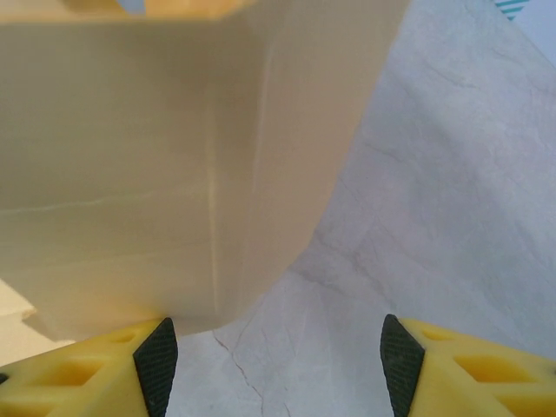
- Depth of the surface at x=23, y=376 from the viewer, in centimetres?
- 6.3 cm.
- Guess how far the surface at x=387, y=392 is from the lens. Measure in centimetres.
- 24.5 cm.
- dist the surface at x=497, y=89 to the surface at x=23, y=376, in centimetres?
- 45.8 cm.
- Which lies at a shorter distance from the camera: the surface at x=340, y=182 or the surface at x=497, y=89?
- The surface at x=340, y=182.
